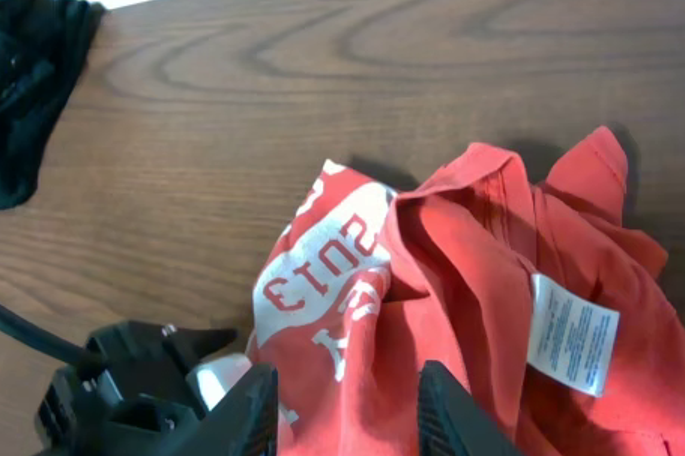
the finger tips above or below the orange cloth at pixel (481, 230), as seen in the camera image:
below
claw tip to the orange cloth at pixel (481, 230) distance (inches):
5
